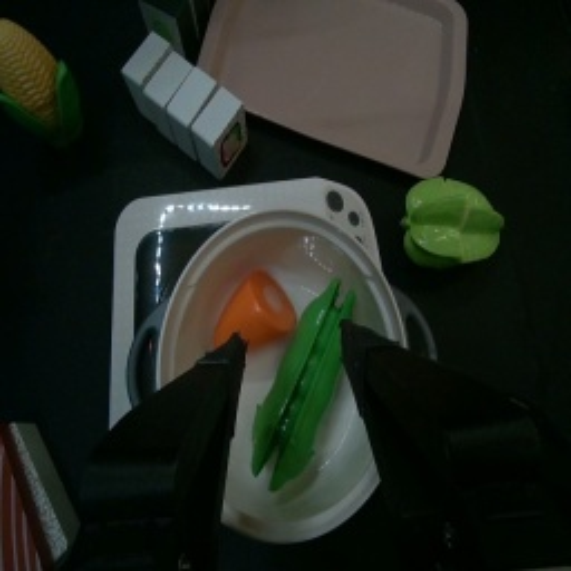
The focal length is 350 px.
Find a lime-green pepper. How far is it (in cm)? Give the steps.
Position in the image: (453, 219)
Endpoints: (402, 223), (502, 223)
Span in pixels = 502 - 402 = 100 px
Physical span ≈ 6.9 cm
Distance from the camera = focal length × physical span / span in pixels = 350 × 6.9 / 100 = 24.1 cm
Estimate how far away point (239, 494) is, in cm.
17.3
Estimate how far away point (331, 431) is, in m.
0.193
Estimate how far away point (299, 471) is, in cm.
17.8
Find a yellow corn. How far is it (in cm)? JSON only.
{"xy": [32, 81], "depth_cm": 23.0}
